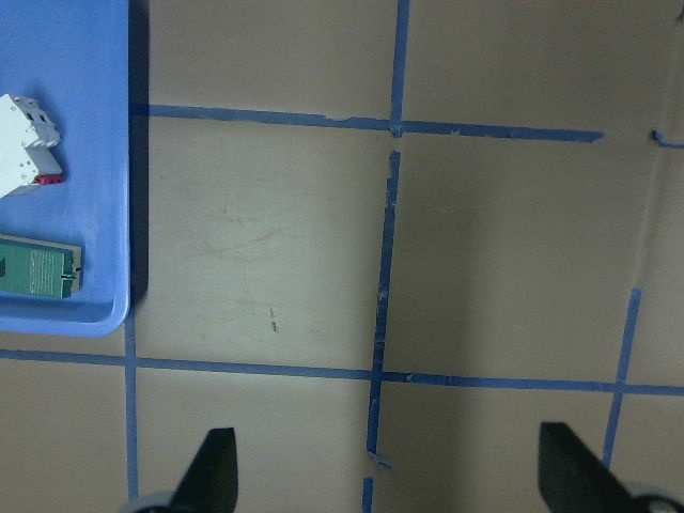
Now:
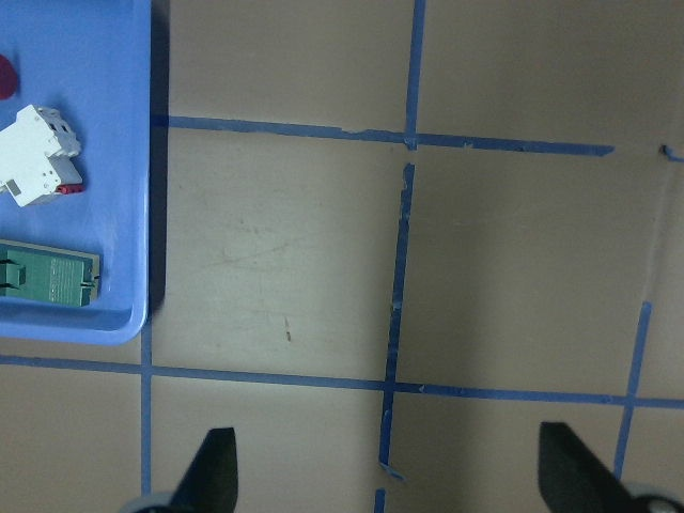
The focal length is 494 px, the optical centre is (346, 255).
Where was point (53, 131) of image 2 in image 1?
[31, 121]
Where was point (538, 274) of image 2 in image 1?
[526, 262]
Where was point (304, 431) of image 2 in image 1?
[291, 422]
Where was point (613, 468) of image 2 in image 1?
[603, 455]
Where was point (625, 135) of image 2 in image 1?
[614, 120]
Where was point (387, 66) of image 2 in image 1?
[371, 51]
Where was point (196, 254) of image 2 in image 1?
[179, 245]
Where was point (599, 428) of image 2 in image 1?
[588, 416]
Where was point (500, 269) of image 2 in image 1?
[488, 258]
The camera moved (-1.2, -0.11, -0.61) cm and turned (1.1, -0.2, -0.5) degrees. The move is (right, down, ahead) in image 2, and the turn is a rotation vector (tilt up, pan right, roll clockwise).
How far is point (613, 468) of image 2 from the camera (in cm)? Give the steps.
Same point in image 1: (603, 455)
Lens distortion: small
Without the rotation = (603, 455) rotated by (-1.1, 0.2, 0.5) degrees = (605, 469)
Shift in x = 605 - 613 = -8 px, too small to triangulate
Depth by eye ≈ 49.8 cm
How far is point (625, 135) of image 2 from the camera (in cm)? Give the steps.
Same point in image 1: (614, 120)
Lens distortion: small
Without the rotation = (614, 120) rotated by (-1.1, 0.2, 0.5) degrees = (616, 132)
Shift in x = 616 - 625 = -9 px, too small to triangulate
Depth by eye ≈ 45.0 cm
